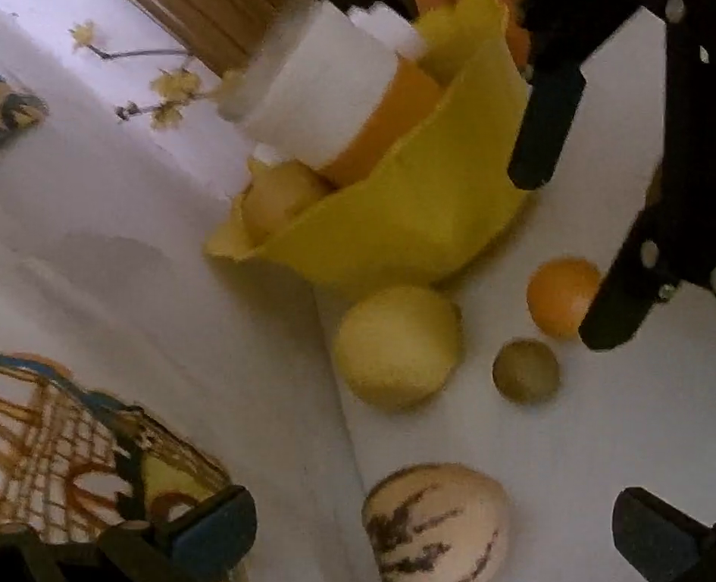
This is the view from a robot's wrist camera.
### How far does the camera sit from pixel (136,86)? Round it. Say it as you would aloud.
Thirty-four centimetres

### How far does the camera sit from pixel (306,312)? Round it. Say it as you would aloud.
Thirty-six centimetres

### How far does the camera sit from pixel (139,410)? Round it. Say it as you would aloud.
Eighteen centimetres

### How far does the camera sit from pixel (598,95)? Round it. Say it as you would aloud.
Thirty-two centimetres

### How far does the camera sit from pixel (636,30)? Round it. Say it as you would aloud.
Thirty-four centimetres

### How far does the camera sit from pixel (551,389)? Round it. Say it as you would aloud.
Twenty-one centimetres

